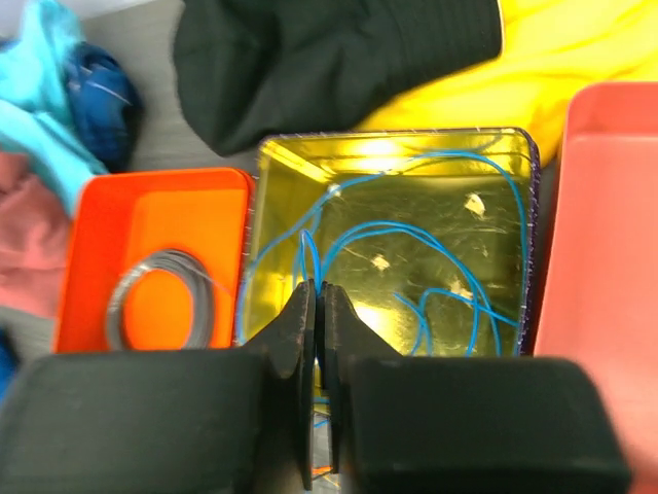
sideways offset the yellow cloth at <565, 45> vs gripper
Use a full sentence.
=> The left/right displacement of the yellow cloth at <565, 45> relative to the tool tip is 13.6 centimeters to the right.
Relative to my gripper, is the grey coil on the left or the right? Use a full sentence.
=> To line up with the grey coil, the gripper must shift left.
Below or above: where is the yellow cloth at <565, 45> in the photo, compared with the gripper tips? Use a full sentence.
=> In the photo, the yellow cloth at <565, 45> is above the gripper tips.
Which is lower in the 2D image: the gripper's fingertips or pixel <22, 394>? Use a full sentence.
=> In the 2D image, pixel <22, 394> appears lower than the gripper's fingertips.
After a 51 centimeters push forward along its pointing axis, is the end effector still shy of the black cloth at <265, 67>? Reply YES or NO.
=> NO
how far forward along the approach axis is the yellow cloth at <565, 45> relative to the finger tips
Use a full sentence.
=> The gripper's remaining advance to be level with the yellow cloth at <565, 45> is 15.2 centimeters.
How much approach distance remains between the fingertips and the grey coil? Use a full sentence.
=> Measured along the approach axis, the fingertips are short of the grey coil by 13.7 centimeters.
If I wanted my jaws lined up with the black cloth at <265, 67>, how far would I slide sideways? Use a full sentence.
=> Taken left-right from the claw, the black cloth at <265, 67> is located 4.6 centimeters to the left.
